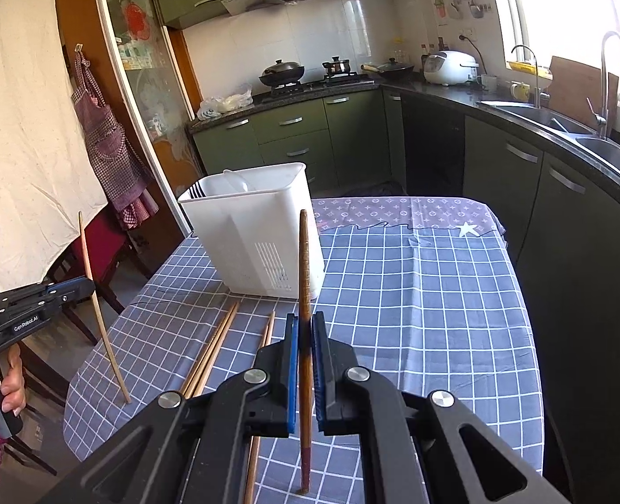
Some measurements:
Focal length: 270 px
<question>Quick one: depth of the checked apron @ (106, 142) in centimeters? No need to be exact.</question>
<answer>It's about 93 centimetres away.</answer>
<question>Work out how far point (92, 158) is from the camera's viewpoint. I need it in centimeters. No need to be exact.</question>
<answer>Roughly 94 centimetres from the viewpoint.</answer>
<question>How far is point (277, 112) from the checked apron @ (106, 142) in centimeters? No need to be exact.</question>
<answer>Just about 103 centimetres.</answer>
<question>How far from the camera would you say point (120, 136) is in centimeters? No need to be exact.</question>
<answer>The camera is 96 centimetres from point (120, 136).</answer>
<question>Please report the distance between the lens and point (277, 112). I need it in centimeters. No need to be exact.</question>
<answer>Roughly 154 centimetres.</answer>
